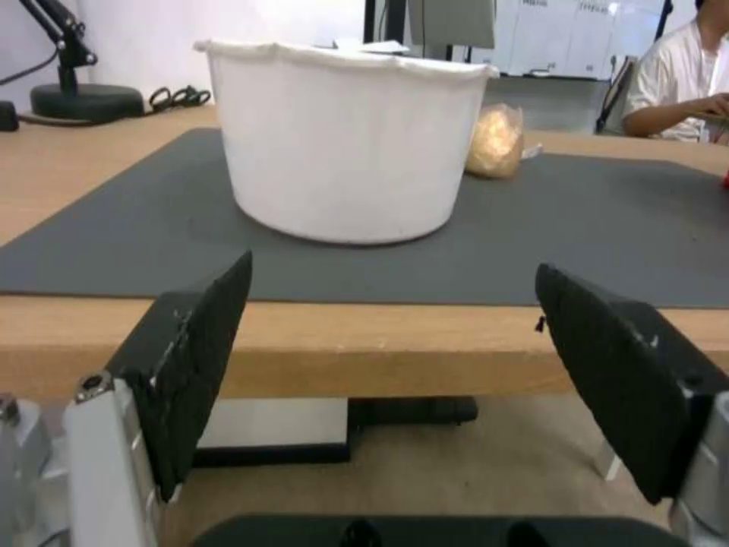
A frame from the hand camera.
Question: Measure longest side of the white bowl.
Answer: The physical length of the white bowl comes to roughly 18.4 cm.

